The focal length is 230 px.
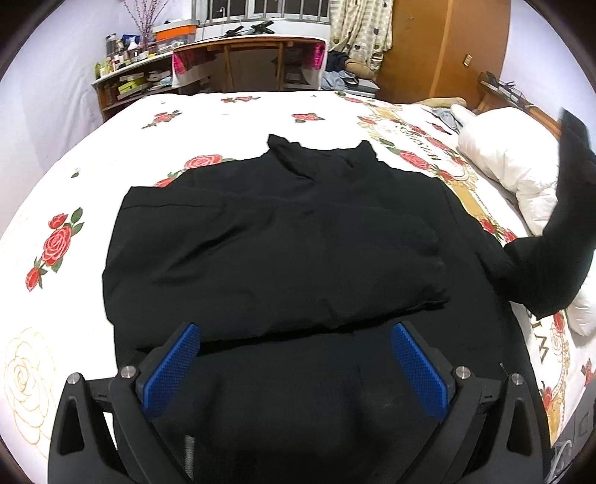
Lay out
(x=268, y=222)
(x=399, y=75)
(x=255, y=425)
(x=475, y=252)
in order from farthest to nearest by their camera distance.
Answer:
(x=399, y=75) > (x=475, y=252) > (x=268, y=222) > (x=255, y=425)

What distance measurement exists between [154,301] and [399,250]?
0.797 feet

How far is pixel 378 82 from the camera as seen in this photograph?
1376mm

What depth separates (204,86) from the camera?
1252 millimetres

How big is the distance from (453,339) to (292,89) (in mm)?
1562

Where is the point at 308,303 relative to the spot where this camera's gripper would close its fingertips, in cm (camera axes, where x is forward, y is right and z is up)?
(5.9, 1.2, -0.5)

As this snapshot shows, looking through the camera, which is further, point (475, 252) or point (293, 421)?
point (475, 252)

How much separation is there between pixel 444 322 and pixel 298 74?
1.640 m

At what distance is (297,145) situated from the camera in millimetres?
350

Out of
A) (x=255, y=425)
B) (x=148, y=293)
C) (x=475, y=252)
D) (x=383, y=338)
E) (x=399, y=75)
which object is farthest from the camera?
(x=399, y=75)

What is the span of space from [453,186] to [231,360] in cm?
60.8

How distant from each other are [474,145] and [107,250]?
3.309 ft

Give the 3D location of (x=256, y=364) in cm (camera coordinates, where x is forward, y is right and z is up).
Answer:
(17.5, -3.2, -9.1)

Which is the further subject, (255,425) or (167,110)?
(167,110)

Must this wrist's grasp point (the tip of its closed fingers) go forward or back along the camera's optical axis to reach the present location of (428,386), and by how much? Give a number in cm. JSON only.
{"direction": "back", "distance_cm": 6.4}

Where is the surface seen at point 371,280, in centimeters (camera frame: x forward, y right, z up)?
(20.4, 7.2, -2.3)

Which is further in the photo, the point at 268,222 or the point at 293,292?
the point at 268,222

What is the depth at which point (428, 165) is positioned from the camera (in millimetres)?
514

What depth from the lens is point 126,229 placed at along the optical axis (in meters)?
0.197

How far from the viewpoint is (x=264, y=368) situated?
17.4 centimetres

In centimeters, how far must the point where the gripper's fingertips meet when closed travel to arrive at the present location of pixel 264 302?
5.9

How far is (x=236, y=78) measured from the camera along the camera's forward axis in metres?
1.182

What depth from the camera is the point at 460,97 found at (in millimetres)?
849

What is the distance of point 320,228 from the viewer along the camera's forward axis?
0.240m

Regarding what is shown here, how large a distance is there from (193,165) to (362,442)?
1.657 feet

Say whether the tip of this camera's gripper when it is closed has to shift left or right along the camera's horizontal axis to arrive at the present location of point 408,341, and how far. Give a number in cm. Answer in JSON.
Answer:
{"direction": "right", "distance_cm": 5.2}

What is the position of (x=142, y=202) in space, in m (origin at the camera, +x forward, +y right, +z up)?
(0.214, -0.174, 0.061)
